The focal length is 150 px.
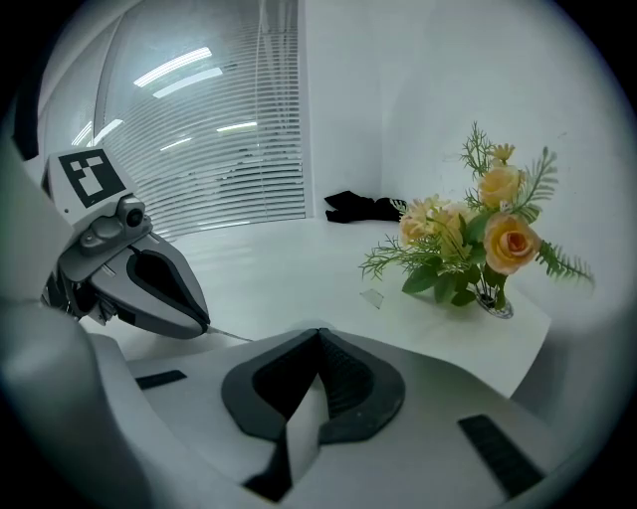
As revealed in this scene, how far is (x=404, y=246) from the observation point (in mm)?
167

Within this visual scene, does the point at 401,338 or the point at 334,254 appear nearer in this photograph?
the point at 401,338

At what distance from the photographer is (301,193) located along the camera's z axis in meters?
0.541

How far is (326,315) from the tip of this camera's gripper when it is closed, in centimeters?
4.7

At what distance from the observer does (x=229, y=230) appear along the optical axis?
0.499 meters

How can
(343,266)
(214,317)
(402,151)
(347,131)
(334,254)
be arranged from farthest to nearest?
(347,131) → (402,151) → (334,254) → (343,266) → (214,317)

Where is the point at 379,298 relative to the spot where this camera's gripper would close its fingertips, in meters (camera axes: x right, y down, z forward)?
(0.077, -0.002, 0.060)

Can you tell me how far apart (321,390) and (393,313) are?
0.101m

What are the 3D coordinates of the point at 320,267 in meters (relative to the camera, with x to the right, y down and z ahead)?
(0.002, 0.020, 0.237)

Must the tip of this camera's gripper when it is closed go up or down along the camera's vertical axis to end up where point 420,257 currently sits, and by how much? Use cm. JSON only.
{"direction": "up", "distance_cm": 5.0}

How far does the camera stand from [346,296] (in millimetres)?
174

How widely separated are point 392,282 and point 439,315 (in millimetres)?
72

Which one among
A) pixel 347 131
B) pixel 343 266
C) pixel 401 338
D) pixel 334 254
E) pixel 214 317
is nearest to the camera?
pixel 401 338

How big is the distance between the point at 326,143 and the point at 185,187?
0.559 m

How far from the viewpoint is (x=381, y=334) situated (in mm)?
123

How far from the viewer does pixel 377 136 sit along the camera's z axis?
46.3 cm

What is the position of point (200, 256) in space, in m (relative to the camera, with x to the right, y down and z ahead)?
(-0.281, 0.004, 0.302)

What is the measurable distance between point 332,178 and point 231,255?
0.423 metres

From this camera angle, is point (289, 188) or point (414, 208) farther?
point (289, 188)

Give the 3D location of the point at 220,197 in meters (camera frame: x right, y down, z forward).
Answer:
(-0.375, -0.219, 0.491)

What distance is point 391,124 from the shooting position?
1.305 ft

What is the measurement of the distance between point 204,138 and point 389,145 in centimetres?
67.1

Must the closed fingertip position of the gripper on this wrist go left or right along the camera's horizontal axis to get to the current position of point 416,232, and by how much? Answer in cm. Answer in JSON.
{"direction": "right", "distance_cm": 11.0}

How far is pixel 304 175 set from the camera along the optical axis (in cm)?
50.0

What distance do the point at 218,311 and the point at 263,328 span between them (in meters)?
0.068

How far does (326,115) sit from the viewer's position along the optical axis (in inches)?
16.07

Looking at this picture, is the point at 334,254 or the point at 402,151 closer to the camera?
the point at 334,254
